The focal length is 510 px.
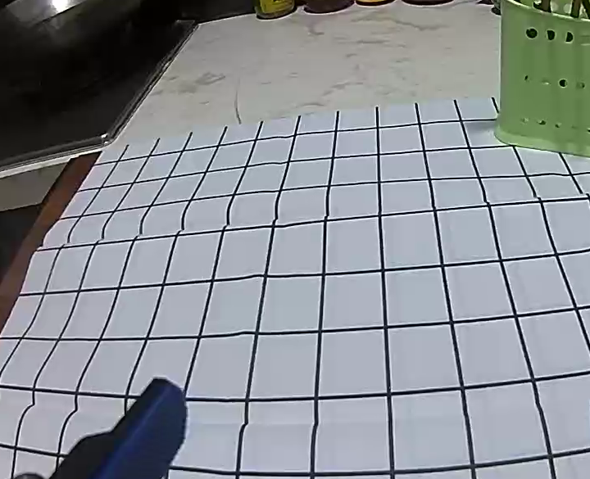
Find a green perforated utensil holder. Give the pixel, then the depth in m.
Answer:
(580, 88), 0.343 m

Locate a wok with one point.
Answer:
(62, 4)

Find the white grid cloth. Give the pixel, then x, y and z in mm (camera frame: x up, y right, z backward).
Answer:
(439,315), at (-46, 86, -292)

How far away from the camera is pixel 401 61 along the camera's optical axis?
1.902ft

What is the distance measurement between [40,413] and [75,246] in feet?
0.542

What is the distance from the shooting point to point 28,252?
17.10 inches

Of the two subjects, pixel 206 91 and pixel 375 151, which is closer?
pixel 375 151

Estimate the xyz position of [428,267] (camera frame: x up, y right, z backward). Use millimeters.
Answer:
(-18, 87, -322)

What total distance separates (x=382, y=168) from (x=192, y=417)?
0.249 meters

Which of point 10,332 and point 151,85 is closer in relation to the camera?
point 10,332

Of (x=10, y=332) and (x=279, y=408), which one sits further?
(x=10, y=332)

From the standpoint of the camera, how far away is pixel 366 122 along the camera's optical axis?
0.474 metres

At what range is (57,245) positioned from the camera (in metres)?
0.424

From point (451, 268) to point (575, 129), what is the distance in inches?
7.07

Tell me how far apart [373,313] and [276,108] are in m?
0.312

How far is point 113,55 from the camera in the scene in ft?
2.290

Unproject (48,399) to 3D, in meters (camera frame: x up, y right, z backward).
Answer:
(-0.105, -0.171, -0.301)

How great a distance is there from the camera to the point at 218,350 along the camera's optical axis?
0.306 m

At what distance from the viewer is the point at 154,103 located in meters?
0.630

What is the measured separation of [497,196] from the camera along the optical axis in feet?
1.173
